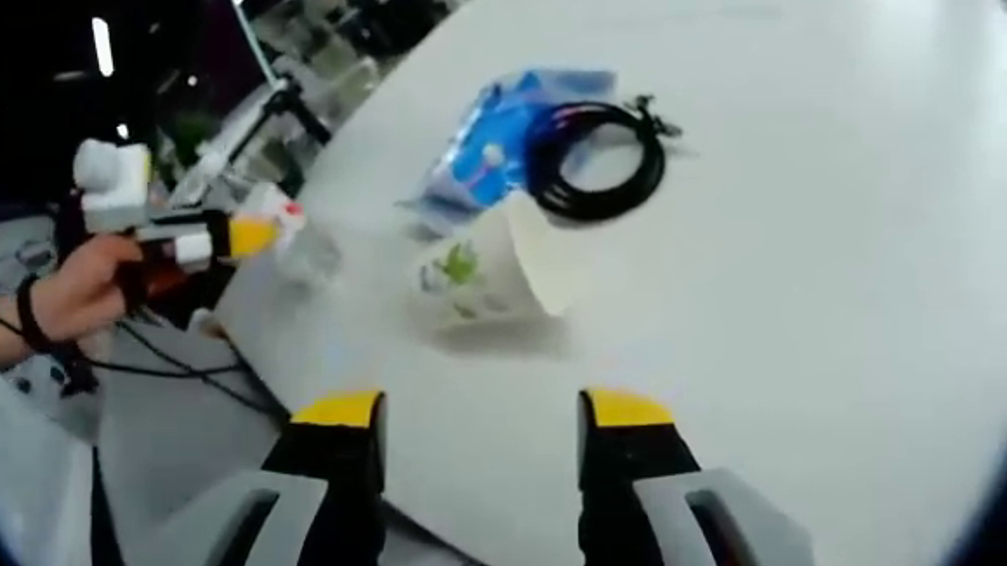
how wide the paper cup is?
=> 5.8 cm.
